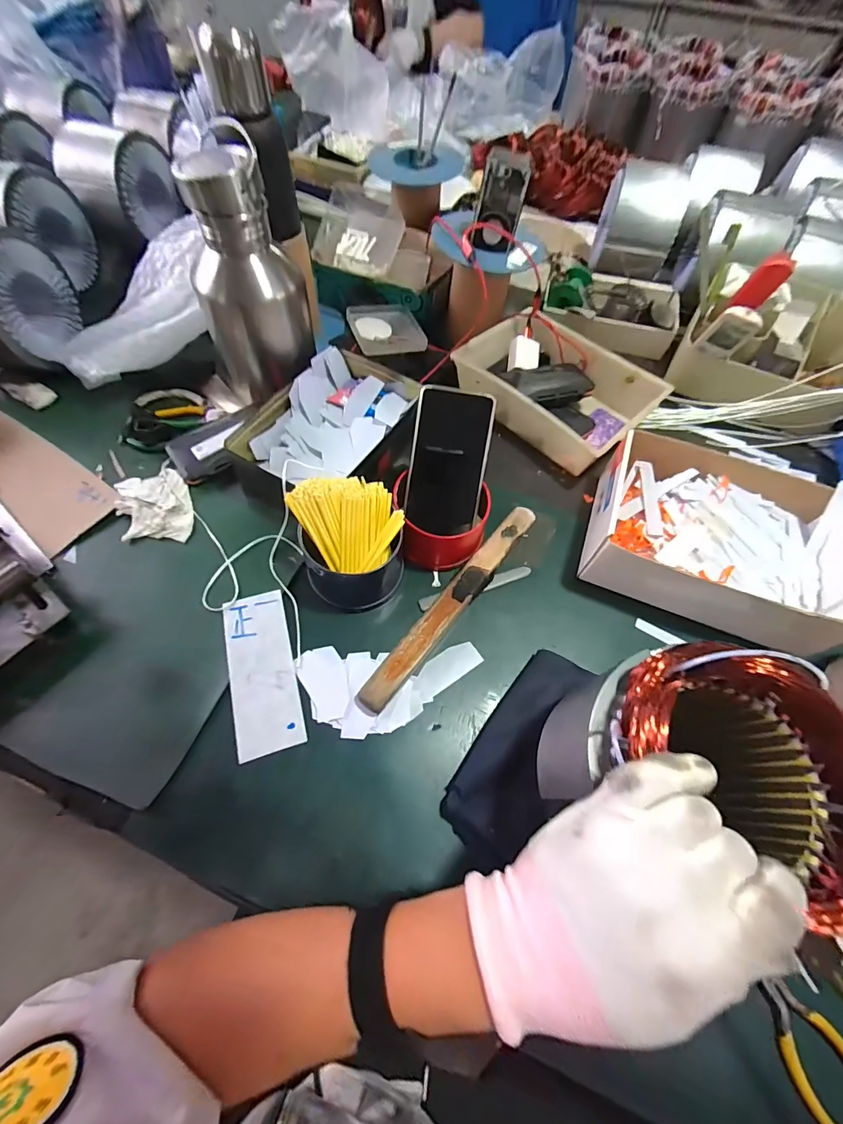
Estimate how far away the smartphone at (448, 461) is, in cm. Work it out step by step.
Edge pixels: (459, 389), (436, 536)
Physical span across the view ~ 15.5 cm
Span in the image = sqrt((459 - 436)**2 + (536 - 389)**2) = 149 px
Focal length ~ 420 px
Distance from the camera = focal length * physical span / span in the image = 420 * 15.5 / 149 = 43.7 cm
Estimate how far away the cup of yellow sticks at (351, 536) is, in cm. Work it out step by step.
Edge pixels: (346, 478), (346, 612)
Physical span across the view ~ 13.2 cm
Span in the image = 612 - 478 = 134 px
Distance from the camera = focal length * physical span / span in the image = 420 * 13.2 / 134 = 41.4 cm
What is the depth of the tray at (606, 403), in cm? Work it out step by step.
Edge pixels: (481, 333), (624, 435)
Physical span across the view ~ 23.9 cm
Span in the image = sqrt((624 - 481)**2 + (435 - 333)**2) = 176 px
Distance from the camera = focal length * physical span / span in the image = 420 * 23.9 / 176 = 57.0 cm
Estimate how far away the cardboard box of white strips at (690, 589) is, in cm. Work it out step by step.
Edge pixels: (585, 536), (842, 621)
Physical span across the view ~ 29.4 cm
Span in the image = sqrt((842 - 585)**2 + (621 - 536)**2) = 271 px
Distance from the camera = focal length * physical span / span in the image = 420 * 29.4 / 271 = 45.6 cm
